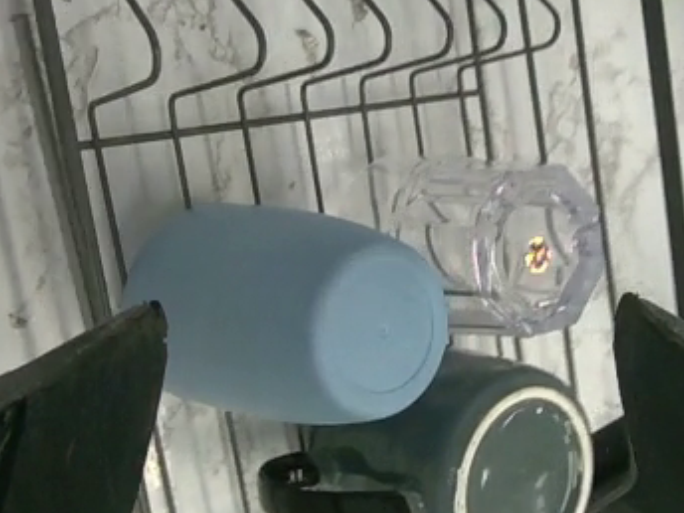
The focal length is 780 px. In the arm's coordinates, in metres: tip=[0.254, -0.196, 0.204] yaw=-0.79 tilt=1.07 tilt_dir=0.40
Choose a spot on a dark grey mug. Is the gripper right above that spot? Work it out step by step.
Dark grey mug: pixel (472, 480)
Spot straight below the gripper: (178, 304)
Offset right in the image ≈ 0.096 m
Offset up in the image ≈ -0.063 m
Image right, in the arm's axes = (cos(yaw), sin(yaw)) = (cos(-0.79), sin(-0.79)) = (0.704, -0.710)
Image up, in the arm's axes = (-sin(yaw), cos(yaw)) = (0.710, 0.704)
Move = offset right · image right + offset up · image up = 0.096 · (0.704, -0.710) + (-0.063) · (0.710, 0.704) = (0.023, -0.113) m
Target = tip + move = (0.254, -0.196) + (0.023, -0.113) = (0.277, -0.309) m
Distance to move = √(0.023² + (-0.113)²) = 0.115 m
Lined up (within 0.02 m)? 0.115 ≥ 0.02, so no
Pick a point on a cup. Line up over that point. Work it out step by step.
Cup: pixel (309, 319)
Spot straight below the gripper: (178, 304)
Offset right in the image ≈ 0.019 m
Offset up in the image ≈ -0.003 m
Image right, in the arm's axes = (cos(yaw), sin(yaw)) = (cos(-0.79), sin(-0.79)) = (0.704, -0.710)
Image up, in the arm's axes = (-sin(yaw), cos(yaw)) = (0.710, 0.704)
Move = offset right · image right + offset up · image up = 0.019 · (0.704, -0.710) + (-0.003) · (0.710, 0.704) = (0.011, -0.016) m
Target = tip + move = (0.254, -0.196) + (0.011, -0.016) = (0.265, -0.212) m
Distance to move = √(0.011² + (-0.016)²) = 0.019 m
Lined up before moving (within 0.02 m)? 0.019 < 0.02, so yes
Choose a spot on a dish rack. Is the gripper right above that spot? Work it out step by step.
Dish rack: pixel (241, 30)
Spot straight below the gripper: (178, 304)
Offset right in the image ≈ 0.049 m
Offset up in the image ≈ 0.116 m
Image right, in the arm's axes = (cos(yaw), sin(yaw)) = (cos(-0.79), sin(-0.79)) = (0.704, -0.710)
Image up, in the arm's axes = (-sin(yaw), cos(yaw)) = (0.710, 0.704)
Move = offset right · image right + offset up · image up = 0.049 · (0.704, -0.710) + 0.116 · (0.710, 0.704) = (0.117, 0.047) m
Target = tip + move = (0.254, -0.196) + (0.117, 0.047) = (0.371, -0.149) m
Distance to move = √(0.117² + 0.047²) = 0.126 m
Lined up (within 0.02 m)? 0.126 ≥ 0.02, so no
